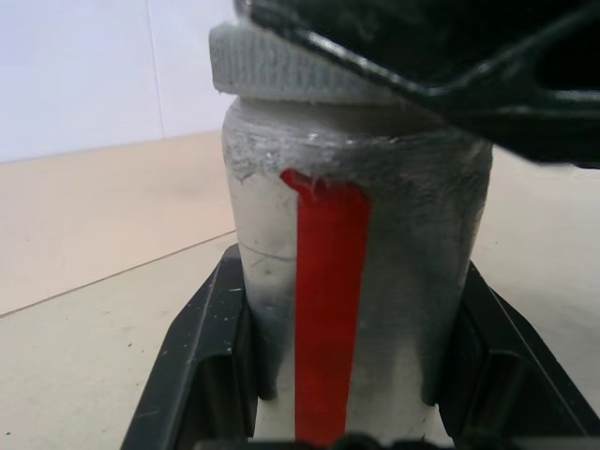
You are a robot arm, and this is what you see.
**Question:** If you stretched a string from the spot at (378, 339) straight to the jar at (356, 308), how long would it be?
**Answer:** 7 millimetres.

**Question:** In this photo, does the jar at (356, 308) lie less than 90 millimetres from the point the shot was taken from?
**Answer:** Yep.

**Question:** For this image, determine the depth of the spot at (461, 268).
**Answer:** 61 millimetres.

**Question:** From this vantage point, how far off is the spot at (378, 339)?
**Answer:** 60 millimetres.

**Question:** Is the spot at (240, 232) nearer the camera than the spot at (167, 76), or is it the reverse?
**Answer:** The spot at (240, 232).

